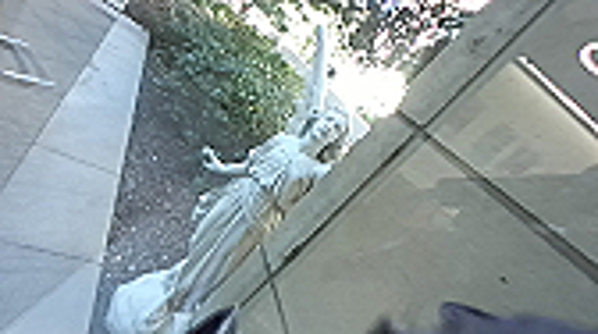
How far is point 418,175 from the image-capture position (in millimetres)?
520

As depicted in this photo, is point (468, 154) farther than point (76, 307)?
No

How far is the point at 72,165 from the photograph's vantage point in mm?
1733

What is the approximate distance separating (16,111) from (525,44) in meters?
2.09

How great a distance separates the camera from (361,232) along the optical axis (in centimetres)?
55.6

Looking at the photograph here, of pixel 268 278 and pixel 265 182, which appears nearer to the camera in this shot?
pixel 268 278

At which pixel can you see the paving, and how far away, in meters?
[65,161], 1.716 meters

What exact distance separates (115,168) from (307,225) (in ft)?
5.73

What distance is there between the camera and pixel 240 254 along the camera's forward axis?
1.15m

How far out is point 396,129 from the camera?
1.842 feet

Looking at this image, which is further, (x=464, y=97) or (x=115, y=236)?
(x=115, y=236)

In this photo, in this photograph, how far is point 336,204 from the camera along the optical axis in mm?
596

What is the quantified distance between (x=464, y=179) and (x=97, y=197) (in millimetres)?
1850

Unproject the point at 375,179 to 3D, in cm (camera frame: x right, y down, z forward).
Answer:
(13.5, 2.2, 56.4)

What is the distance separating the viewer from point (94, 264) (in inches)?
59.44

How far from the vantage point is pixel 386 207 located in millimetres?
539

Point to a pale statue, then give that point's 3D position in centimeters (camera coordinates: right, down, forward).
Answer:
(258, 197), at (-13.6, 10.3, 109.5)

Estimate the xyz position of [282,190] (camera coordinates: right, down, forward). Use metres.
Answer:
(-0.050, 0.077, 1.068)

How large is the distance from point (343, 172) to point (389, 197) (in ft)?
0.34
